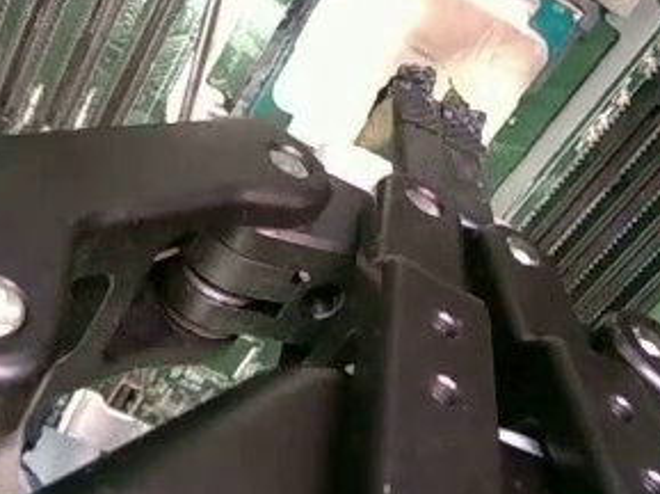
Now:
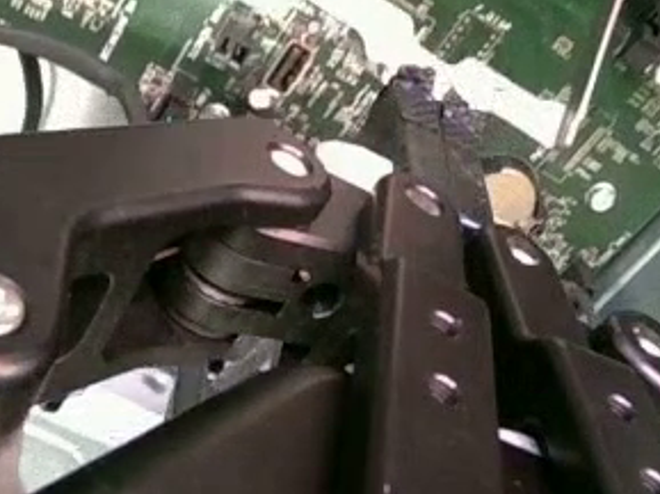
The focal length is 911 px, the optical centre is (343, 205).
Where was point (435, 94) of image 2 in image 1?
on the gripper
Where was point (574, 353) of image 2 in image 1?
on the gripper
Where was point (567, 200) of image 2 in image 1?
hidden
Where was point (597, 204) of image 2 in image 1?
hidden
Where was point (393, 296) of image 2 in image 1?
on the gripper
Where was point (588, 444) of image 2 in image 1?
on the gripper
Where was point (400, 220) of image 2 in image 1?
on the gripper
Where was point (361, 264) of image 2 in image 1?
on the gripper
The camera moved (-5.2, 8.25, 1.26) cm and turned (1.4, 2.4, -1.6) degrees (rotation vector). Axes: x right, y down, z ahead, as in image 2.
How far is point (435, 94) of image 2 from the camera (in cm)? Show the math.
Same point in image 1: it moves with the camera, so can't triangulate
Depth ≈ 16.9 cm
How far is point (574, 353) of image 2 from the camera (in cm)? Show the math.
Same point in image 1: it moves with the camera, so can't triangulate
Depth ≈ 10.2 cm
